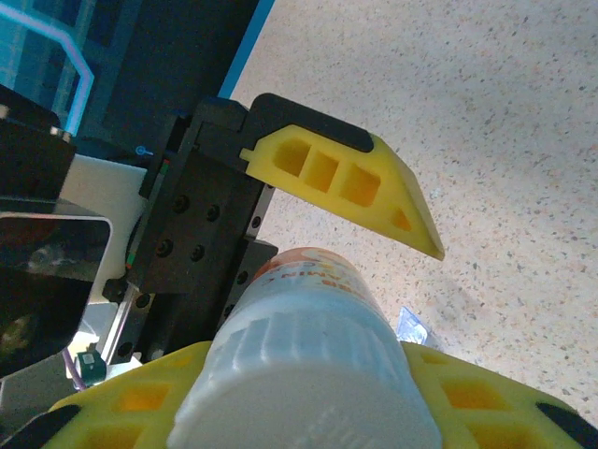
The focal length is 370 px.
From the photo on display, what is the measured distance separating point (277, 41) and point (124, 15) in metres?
0.250

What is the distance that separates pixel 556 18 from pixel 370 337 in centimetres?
32.9

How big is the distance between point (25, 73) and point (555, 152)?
700 mm

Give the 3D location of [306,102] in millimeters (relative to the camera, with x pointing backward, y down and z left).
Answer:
(-483, -166, -9)

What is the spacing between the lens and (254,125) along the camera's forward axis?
4.44 inches

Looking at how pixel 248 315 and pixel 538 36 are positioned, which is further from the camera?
pixel 538 36

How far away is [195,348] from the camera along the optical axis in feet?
0.280

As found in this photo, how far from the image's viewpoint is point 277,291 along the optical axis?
2.96 inches

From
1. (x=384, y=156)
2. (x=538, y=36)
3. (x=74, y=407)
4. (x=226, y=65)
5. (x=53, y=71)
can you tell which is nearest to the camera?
(x=74, y=407)

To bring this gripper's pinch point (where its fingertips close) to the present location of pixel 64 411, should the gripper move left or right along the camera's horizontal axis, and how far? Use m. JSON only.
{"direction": "left", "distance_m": 0.041}

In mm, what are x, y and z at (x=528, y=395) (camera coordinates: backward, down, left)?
(-65, 30, -41)

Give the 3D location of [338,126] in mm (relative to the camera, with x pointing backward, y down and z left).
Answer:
(-107, -30, -11)

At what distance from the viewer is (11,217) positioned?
73mm

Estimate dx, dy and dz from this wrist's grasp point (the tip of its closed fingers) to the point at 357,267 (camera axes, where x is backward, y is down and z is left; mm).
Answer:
(-278, 5, -56)

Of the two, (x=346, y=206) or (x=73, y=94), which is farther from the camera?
(x=73, y=94)

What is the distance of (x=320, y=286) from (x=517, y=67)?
0.303 meters

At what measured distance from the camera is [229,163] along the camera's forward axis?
0.379 feet

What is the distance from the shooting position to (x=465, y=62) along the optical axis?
12.65 inches

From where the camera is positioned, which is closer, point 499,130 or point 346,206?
point 346,206

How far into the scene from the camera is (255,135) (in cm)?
11.3

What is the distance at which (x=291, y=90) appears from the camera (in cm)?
51.6

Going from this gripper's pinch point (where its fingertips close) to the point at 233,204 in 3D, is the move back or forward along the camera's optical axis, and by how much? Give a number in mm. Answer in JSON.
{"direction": "forward", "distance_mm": 45}

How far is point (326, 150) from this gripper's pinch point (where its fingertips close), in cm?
6.0

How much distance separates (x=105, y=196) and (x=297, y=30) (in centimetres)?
49.9

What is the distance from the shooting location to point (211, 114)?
0.391 feet

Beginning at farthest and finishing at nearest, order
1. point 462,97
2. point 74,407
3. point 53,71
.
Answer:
1. point 53,71
2. point 462,97
3. point 74,407

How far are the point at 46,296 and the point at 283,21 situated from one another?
1.918 ft
